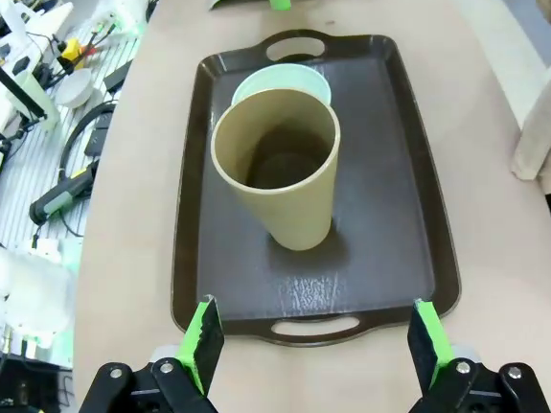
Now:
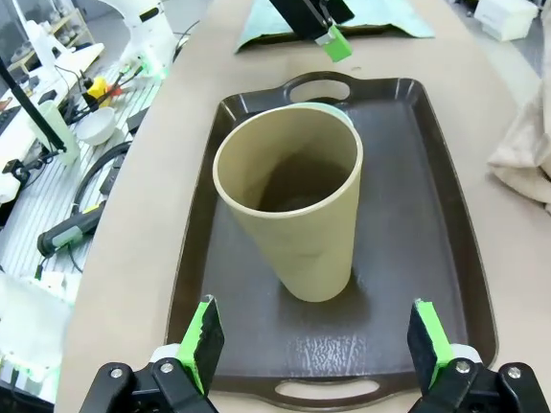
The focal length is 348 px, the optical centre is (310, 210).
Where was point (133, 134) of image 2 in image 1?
[112, 93]
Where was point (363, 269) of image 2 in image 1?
[341, 218]
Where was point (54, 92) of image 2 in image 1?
[27, 58]
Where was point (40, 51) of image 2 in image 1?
[9, 19]
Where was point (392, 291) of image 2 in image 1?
[368, 238]
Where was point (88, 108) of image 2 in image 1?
[64, 71]
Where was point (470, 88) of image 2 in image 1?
[442, 44]
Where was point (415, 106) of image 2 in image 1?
[387, 62]
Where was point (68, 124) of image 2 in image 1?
[45, 89]
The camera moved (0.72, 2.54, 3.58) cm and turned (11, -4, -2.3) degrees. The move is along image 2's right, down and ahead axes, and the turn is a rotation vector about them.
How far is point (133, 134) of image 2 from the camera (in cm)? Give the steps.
Match in image 1: (112, 93)
Lens distortion: too large to triangulate
Depth ≈ 73.9 cm
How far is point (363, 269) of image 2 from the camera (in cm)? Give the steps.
Match in image 1: (341, 218)
Lens distortion: small
Corrected for the turn = (341, 218) rotated by (-11, 4, 2.3) degrees = (365, 288)
Parallax in y = 288 − 269 = 19 px
Pixels from centre = 288 − 210 = 78 px
Depth = (focal length × move down − pixels from centre × move ahead) ÷ parallax = (348 × 2.54 − 78 × 3.58) ÷ 19 = (883.92 − 279.24) ÷ 19 = 604.68 ÷ 19 = 31.8 cm
